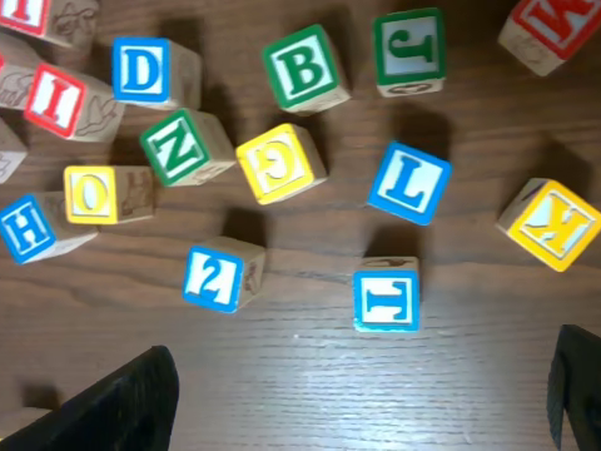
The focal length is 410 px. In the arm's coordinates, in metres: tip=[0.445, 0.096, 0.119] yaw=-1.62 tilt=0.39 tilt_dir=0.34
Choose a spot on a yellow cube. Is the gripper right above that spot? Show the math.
Yellow cube: pixel (277, 157)
Spot straight below the gripper: (385, 284)
Error right in the picture ~ -0.052 m
Error up in the picture ~ 0.060 m
Picture right, in the arm's axes = (cos(yaw), sin(yaw)) = (cos(-1.62), sin(-1.62)) = (-0.049, -0.999)
Picture up, in the arm's axes = (-sin(yaw), cos(yaw)) = (0.999, -0.049)
Move = error right * picture right + error up * picture up = -0.052 * (-0.049, -0.999) + 0.060 * (0.999, -0.049) = (0.062, 0.049) m
Goal = tip + move = (0.445, 0.096) + (0.062, 0.049) = (0.507, 0.145) m
Distance to move = sqrt(0.062**2 + 0.049**2) = 0.079 m
Lined up (within 0.02 m)? 0.079 >= 0.02, so no
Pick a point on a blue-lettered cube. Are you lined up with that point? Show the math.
Blue-lettered cube: pixel (411, 182)
Spot straight below the gripper: (385, 284)
Error right in the picture ~ 0.011 m
Error up in the picture ~ 0.048 m
Picture right, in the arm's axes = (cos(yaw), sin(yaw)) = (cos(-1.62), sin(-1.62)) = (-0.049, -0.999)
Picture up, in the arm's axes = (-sin(yaw), cos(yaw)) = (0.999, -0.049)
Move = error right * picture right + error up * picture up = 0.011 * (-0.049, -0.999) + 0.048 * (0.999, -0.049) = (0.047, -0.013) m
Goal = tip + move = (0.445, 0.096) + (0.047, -0.013) = (0.492, 0.083) m
Distance to move = sqrt(0.047**2 + (-0.013)**2) = 0.049 m
Lined up (within 0.02 m)? 0.049 >= 0.02, so no
